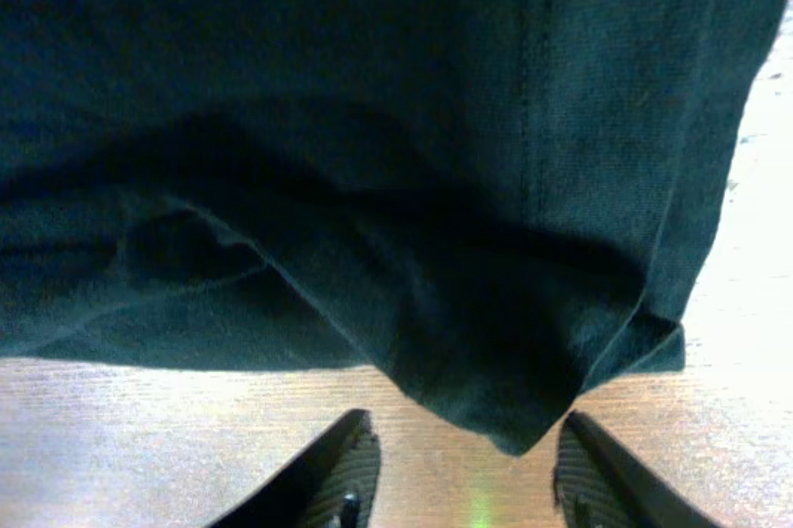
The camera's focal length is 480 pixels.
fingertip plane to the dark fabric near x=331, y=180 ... 1 cm
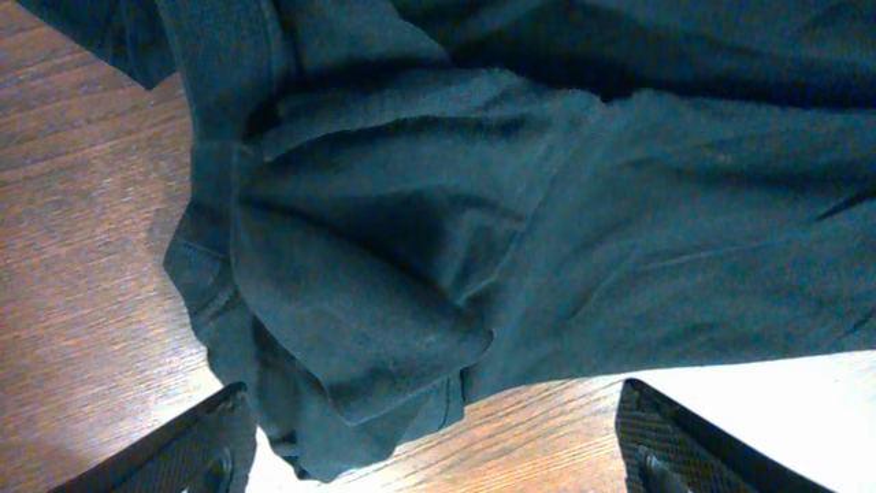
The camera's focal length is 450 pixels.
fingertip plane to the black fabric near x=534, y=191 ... 7 cm
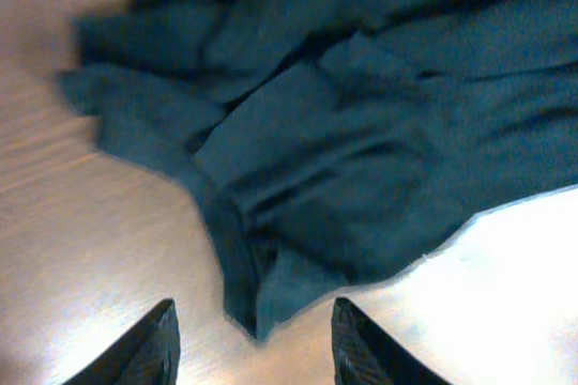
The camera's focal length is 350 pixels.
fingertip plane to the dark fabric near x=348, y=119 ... 13 cm
